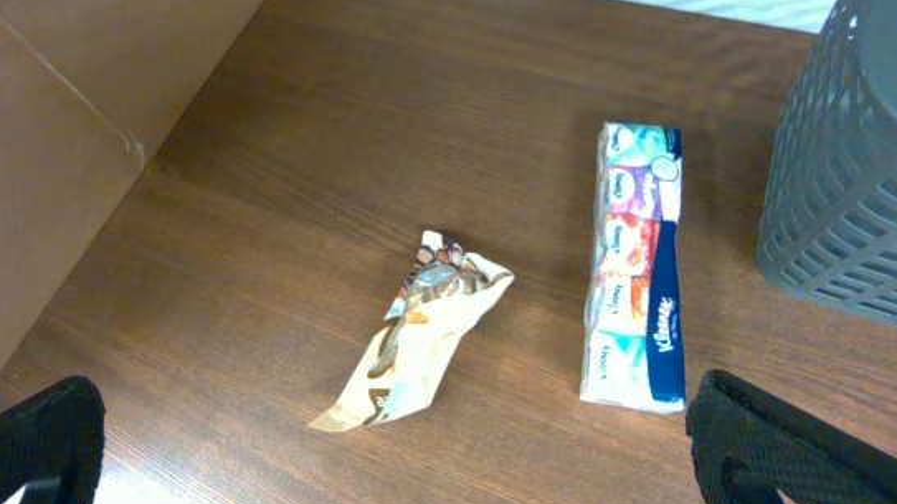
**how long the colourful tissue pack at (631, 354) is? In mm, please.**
262 millimetres

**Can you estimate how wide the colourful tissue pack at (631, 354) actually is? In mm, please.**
68 millimetres

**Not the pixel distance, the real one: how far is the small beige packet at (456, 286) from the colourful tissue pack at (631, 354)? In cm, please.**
15.4 centimetres

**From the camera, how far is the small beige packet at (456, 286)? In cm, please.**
47.8 centimetres

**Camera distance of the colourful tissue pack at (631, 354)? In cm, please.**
43.1 centimetres

